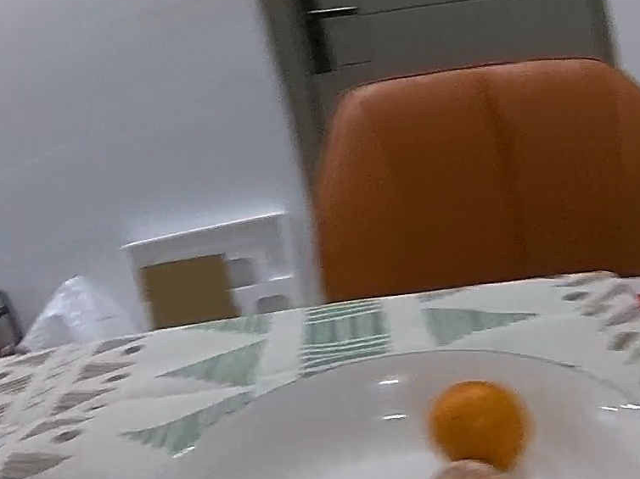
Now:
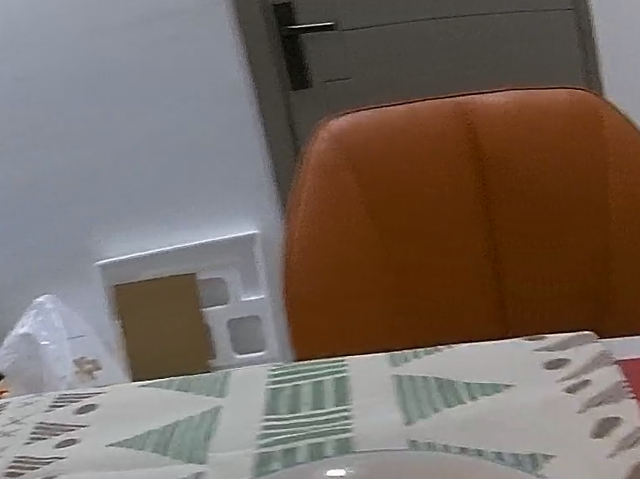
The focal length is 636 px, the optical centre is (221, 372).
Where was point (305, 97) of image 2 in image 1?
[328, 80]
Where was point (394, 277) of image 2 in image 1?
[420, 234]
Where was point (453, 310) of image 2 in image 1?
[478, 267]
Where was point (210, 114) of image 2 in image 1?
[234, 97]
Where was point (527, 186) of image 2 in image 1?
[544, 149]
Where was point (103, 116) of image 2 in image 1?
[130, 101]
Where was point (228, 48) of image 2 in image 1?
[251, 33]
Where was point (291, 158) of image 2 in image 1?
[316, 139]
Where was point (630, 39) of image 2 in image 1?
out of view
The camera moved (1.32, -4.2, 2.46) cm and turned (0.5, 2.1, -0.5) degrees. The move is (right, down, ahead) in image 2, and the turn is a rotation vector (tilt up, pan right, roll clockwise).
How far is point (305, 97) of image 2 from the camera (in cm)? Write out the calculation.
In image 1: (328, 80)
Lens distortion: too large to triangulate
Depth: about 146.3 cm
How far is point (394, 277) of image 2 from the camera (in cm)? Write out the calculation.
In image 1: (420, 234)
Lens distortion: too large to triangulate
Depth: about 62.4 cm
